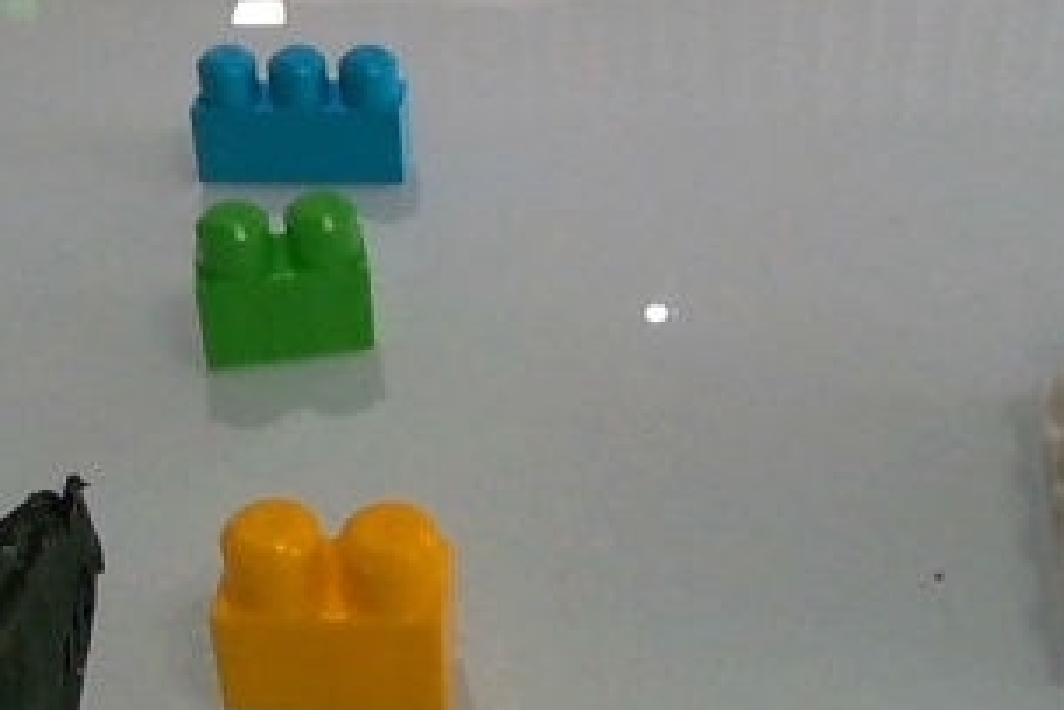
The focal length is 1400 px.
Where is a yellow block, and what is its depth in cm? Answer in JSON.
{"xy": [334, 610], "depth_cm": 36.9}
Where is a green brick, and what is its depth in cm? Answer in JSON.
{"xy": [288, 281], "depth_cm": 51.2}
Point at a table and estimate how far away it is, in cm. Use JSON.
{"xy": [778, 222], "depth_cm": 61.8}
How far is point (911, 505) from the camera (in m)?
0.457
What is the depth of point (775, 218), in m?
0.621
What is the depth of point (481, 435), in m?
0.493
